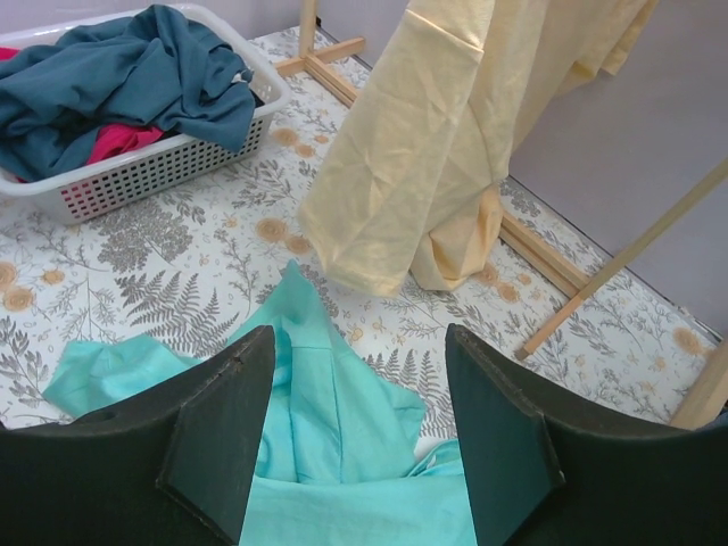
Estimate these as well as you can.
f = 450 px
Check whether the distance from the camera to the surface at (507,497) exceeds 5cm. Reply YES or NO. YES.
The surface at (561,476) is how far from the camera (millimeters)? 62mm.
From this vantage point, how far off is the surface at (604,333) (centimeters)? 58.4cm.
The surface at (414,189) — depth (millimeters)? 312mm.
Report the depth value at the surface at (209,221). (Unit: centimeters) 57.1cm.
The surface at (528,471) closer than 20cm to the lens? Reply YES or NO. YES.
